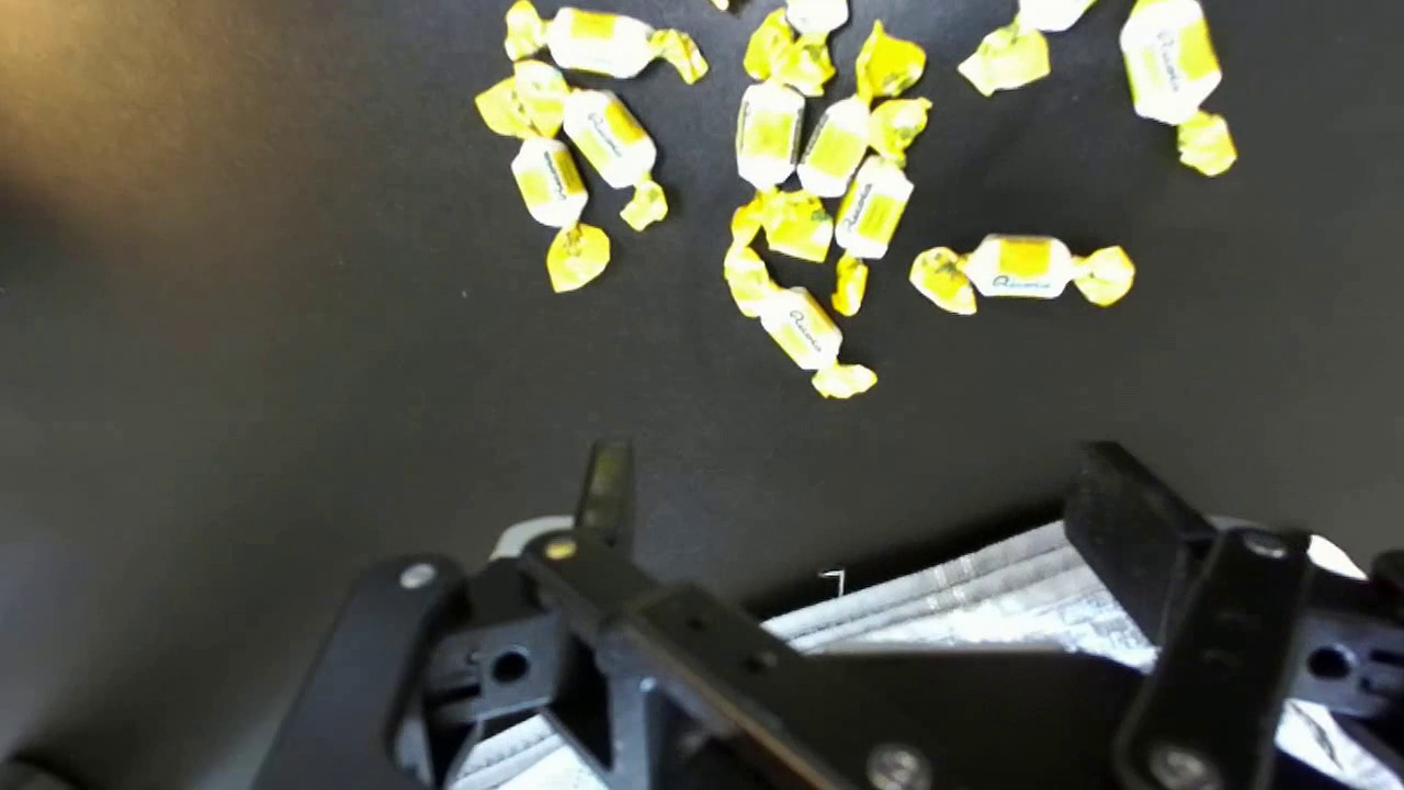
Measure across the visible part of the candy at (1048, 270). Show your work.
Real span: about 5.6 cm
Opposite edges: (911, 279), (1132, 265)
Span in pixels = sqrt((1132 - 911)^2 + (279 - 265)^2) = 221 px
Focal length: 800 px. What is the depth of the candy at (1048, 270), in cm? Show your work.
Distance = focal length * real span / span in pixels = 800 * 5.6 / 221 = 20.3 cm
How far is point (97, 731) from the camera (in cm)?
40.8
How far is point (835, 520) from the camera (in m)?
0.26
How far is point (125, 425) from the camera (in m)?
0.32
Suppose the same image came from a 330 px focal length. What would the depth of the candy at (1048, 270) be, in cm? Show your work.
Distance = focal length * real span / span in pixels = 330 * 5.6 / 221 = 8.4 cm
